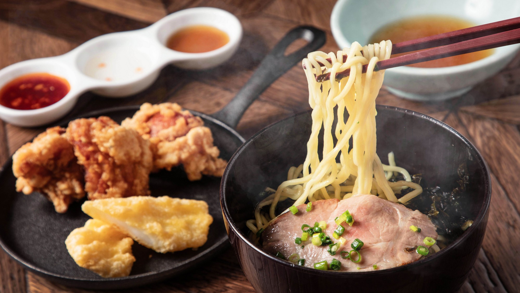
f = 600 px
Operator: Before the grasp: does the karaage at 177,140 fit within a 20 millimeters grip aperture? Reply YES or NO.
Robot: NO
Operator: How long does the sliced chashu pork measure from end to end in millimetres?
Robot: I'd put the sliced chashu pork at 91 millimeters.
Operator: What length does the karaage at 177,140 have in millimetres?
Robot: Roughly 75 millimeters.
